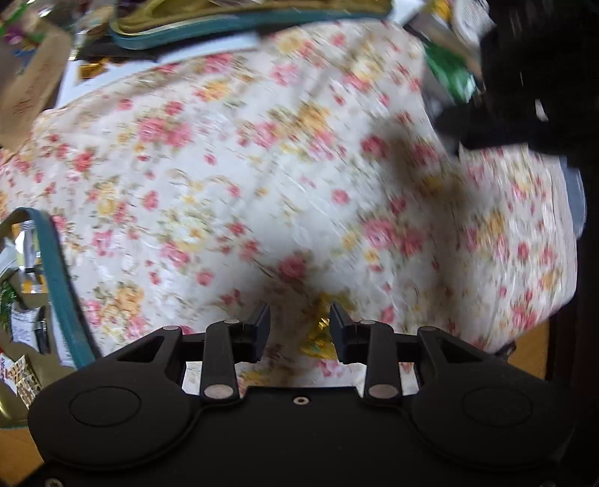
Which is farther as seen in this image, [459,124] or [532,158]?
[532,158]

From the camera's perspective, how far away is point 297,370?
208mm

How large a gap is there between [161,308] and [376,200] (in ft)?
0.64

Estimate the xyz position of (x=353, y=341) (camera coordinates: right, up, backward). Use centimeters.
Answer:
(2.0, -3.8, -10.2)

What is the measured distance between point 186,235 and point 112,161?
4.05 inches

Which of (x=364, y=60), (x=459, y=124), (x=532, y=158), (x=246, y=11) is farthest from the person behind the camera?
(x=532, y=158)

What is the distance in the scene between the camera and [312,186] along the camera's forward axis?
216 millimetres

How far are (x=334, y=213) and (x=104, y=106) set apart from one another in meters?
0.23

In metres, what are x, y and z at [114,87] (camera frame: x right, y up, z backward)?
(-0.171, 0.142, -0.181)

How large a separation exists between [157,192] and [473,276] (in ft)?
0.96

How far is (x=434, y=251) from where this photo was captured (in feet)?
0.74

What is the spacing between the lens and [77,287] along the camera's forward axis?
19.0 cm

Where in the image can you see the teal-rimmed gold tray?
[60,284]

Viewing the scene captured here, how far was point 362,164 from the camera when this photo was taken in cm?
22.0

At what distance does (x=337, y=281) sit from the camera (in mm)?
215

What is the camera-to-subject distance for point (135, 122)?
7.96 inches

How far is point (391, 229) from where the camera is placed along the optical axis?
8.76 inches

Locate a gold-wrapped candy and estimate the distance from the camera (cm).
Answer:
[318, 337], 21.1 cm

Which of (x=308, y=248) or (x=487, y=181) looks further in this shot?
(x=487, y=181)
